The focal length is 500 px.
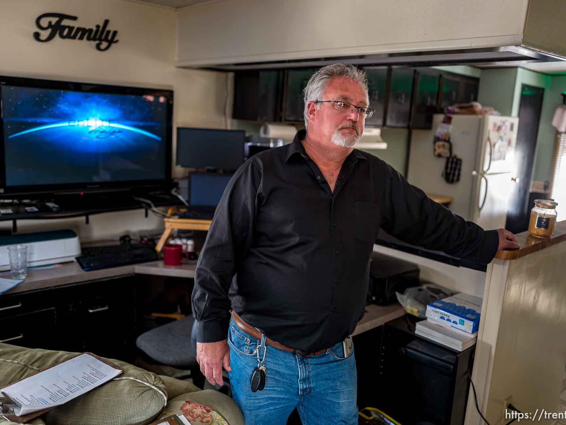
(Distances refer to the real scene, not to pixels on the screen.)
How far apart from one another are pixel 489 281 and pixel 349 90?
93cm

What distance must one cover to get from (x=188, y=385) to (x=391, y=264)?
1.23 meters

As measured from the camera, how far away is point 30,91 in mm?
2575

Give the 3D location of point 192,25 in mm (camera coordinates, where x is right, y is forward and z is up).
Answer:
(-567, 3164, 1172)

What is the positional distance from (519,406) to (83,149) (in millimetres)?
2592

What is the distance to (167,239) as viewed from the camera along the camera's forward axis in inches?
120

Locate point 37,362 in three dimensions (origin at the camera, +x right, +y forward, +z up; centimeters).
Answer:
(-65, 134, -40)

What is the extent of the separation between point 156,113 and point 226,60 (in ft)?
1.81

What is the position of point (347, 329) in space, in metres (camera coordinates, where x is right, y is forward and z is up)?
(0.21, 1.63, -0.38)

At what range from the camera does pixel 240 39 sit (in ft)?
9.27

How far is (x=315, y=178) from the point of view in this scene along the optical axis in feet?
5.28

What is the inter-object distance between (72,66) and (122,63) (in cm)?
31

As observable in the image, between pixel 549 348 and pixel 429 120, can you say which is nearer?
pixel 549 348

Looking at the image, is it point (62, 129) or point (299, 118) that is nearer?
point (62, 129)

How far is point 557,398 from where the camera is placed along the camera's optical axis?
8.87ft

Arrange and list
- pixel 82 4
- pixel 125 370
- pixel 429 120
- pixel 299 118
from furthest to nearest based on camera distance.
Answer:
1. pixel 429 120
2. pixel 299 118
3. pixel 82 4
4. pixel 125 370

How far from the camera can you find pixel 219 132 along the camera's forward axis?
3.20m

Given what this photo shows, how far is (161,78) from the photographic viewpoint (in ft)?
10.9

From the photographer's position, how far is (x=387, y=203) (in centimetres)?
174

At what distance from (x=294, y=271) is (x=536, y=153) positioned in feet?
18.2

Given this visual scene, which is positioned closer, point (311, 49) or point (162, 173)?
point (311, 49)

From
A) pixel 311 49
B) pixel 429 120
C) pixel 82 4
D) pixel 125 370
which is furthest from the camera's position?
pixel 429 120

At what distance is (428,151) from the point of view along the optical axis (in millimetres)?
5060
